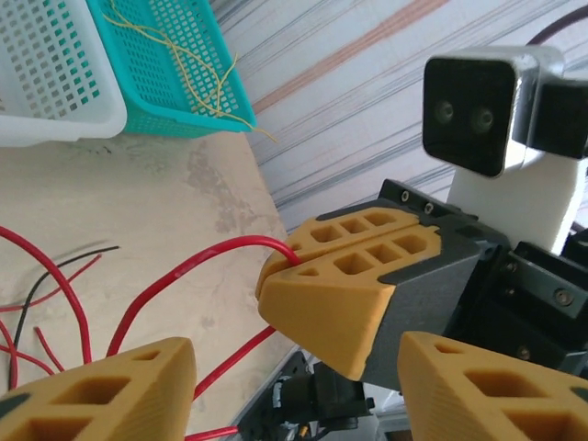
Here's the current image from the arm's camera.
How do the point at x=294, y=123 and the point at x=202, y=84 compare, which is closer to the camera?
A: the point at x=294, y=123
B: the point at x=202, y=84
B
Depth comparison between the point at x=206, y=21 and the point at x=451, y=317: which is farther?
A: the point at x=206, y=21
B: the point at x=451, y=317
A
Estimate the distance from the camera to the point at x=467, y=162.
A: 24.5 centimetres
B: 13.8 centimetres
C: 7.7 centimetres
B
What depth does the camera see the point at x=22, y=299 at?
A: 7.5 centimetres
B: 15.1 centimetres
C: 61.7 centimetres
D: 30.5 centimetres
D
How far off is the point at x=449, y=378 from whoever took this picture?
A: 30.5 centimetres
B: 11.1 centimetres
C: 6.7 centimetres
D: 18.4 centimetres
C
